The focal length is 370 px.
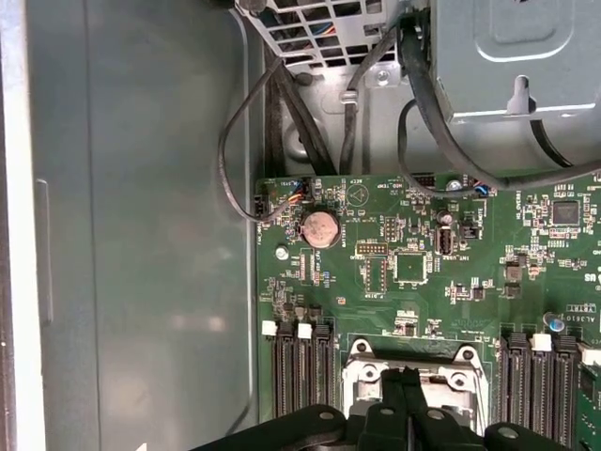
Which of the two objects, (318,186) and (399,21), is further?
(318,186)

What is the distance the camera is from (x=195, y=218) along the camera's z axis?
15.9 cm

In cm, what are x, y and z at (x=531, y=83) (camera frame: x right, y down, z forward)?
(7.1, -4.5, 11.2)

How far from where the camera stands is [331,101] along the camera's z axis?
0.221 meters

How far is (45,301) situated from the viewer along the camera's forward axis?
0.291 ft

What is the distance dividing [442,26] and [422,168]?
0.099 meters

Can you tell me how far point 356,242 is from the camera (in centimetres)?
20.5

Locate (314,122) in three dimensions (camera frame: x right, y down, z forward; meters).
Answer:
(0.009, -0.064, 0.216)

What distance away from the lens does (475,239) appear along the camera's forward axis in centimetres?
19.0

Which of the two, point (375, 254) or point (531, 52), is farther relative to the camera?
point (375, 254)

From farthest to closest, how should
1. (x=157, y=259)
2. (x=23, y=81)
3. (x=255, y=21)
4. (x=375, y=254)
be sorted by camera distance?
1. (x=375, y=254)
2. (x=255, y=21)
3. (x=157, y=259)
4. (x=23, y=81)

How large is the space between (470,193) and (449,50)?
90 mm

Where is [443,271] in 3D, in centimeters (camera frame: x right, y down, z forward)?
(7.6, 2.0, 19.5)

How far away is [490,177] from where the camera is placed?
15.6cm

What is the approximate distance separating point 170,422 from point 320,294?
0.101 m

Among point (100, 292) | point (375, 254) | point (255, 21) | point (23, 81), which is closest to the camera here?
point (23, 81)

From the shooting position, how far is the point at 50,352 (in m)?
0.089

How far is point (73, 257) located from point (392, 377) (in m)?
0.117

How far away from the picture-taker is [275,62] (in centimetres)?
19.5

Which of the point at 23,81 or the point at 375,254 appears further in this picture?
the point at 375,254

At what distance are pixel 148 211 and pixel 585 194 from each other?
197mm

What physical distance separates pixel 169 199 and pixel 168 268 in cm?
2.6

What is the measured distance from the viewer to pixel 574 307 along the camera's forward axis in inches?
7.15
